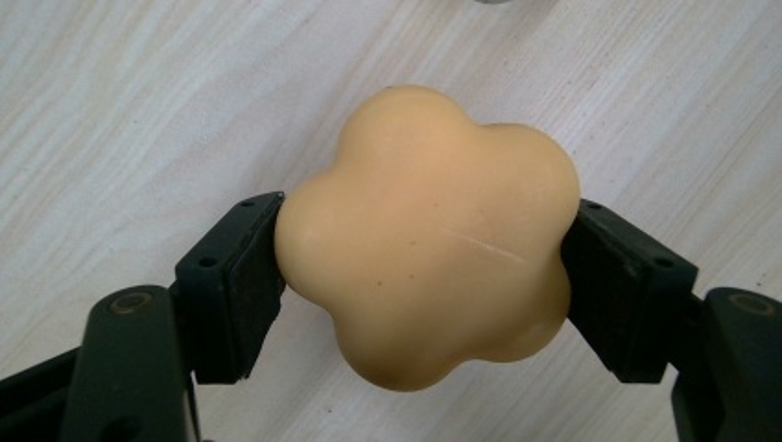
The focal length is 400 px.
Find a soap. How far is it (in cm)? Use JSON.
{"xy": [421, 229], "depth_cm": 7.8}
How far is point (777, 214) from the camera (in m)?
0.176
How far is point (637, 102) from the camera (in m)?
0.167
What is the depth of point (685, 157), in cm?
17.1
